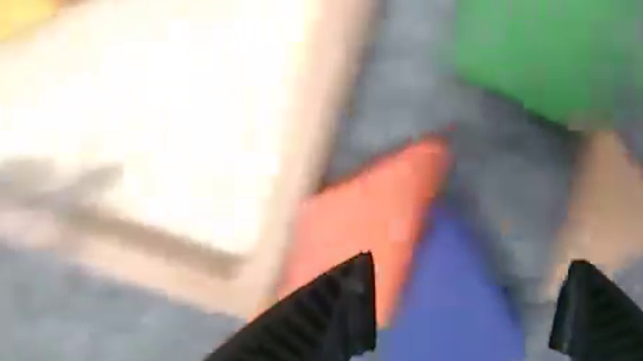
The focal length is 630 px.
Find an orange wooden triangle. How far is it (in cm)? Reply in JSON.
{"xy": [374, 213], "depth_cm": 14.5}
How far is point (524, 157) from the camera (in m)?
0.152
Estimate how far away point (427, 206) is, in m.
0.146
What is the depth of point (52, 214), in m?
0.153
